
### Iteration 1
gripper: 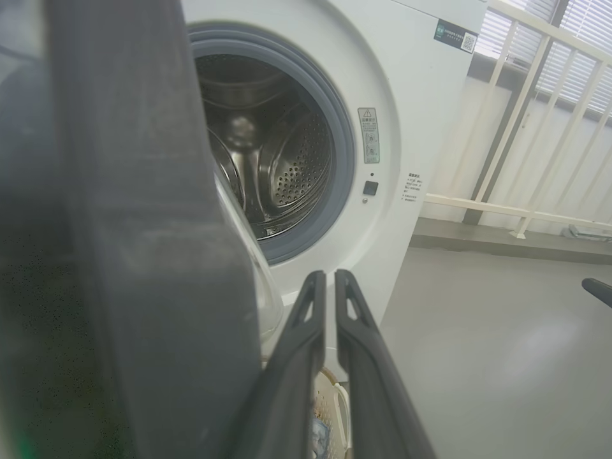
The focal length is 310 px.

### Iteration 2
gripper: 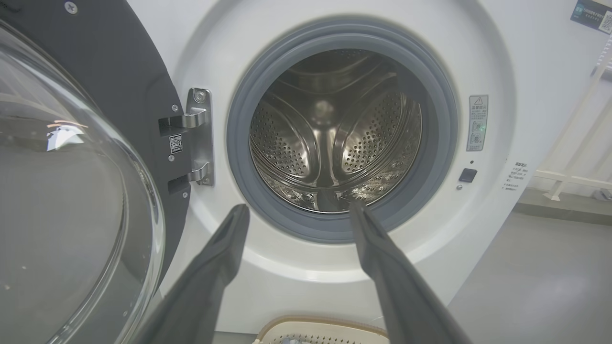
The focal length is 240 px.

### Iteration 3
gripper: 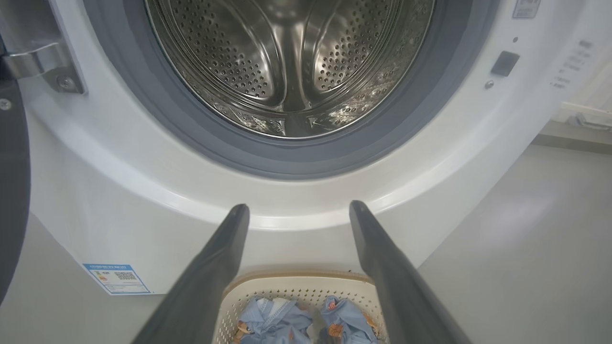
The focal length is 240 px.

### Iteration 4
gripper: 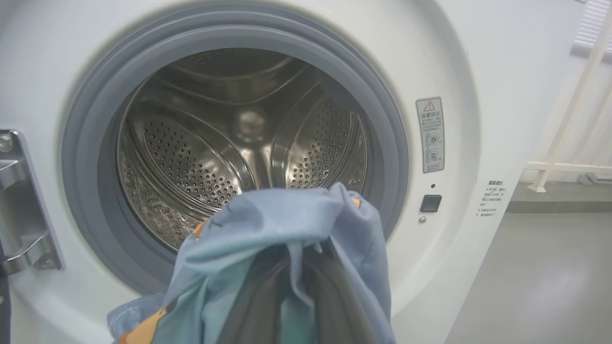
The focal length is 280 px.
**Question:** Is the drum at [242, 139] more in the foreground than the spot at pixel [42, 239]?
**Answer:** no

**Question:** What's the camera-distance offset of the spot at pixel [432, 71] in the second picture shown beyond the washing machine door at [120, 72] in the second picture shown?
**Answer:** Roughly 10.0 centimeters.

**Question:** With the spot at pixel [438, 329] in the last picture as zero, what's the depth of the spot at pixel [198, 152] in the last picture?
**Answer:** It's 16.4 centimeters farther away.

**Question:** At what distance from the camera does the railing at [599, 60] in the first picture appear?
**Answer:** Around 109.5 centimeters.

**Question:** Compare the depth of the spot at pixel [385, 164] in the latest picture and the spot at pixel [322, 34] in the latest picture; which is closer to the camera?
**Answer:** the spot at pixel [322, 34] in the latest picture

